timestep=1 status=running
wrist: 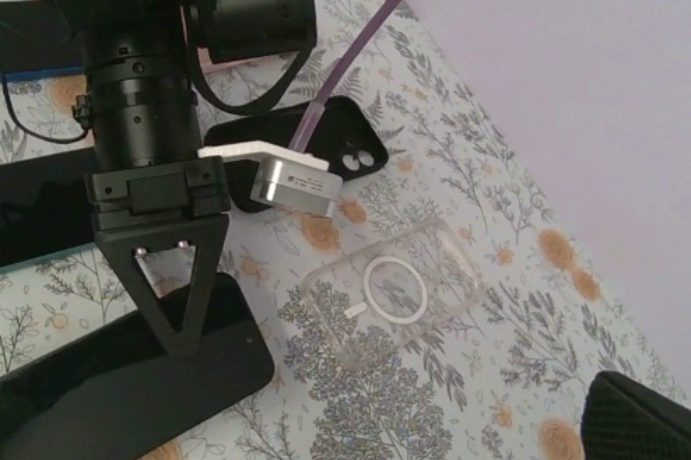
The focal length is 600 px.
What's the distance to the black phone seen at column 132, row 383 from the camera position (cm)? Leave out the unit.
33.5
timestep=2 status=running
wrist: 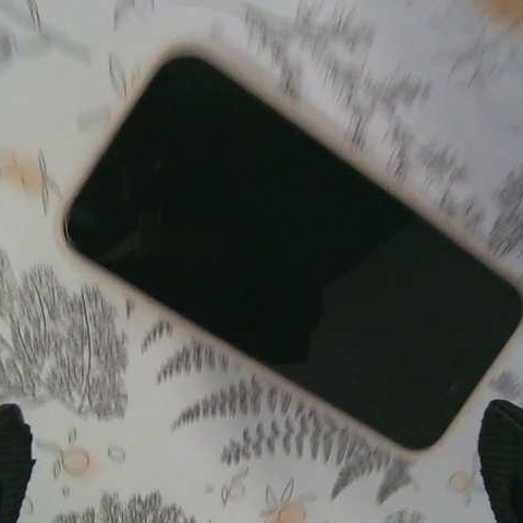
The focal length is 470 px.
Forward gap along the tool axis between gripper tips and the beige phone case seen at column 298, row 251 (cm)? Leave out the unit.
6.3
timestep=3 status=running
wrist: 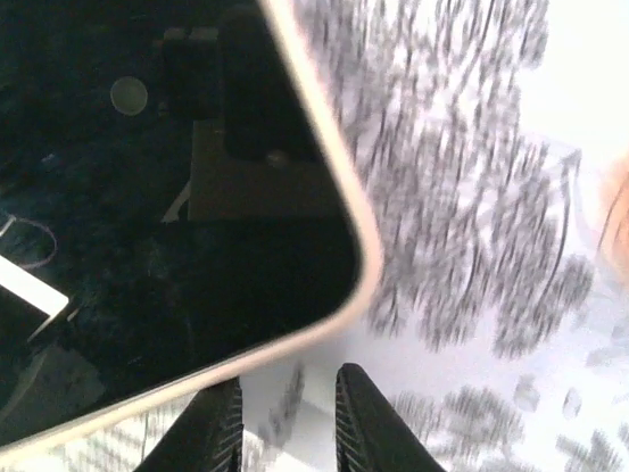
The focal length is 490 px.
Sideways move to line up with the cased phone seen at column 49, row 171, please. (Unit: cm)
left: 4.1
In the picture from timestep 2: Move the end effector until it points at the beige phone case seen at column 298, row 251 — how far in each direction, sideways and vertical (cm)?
right: 1.2; up: 1.3
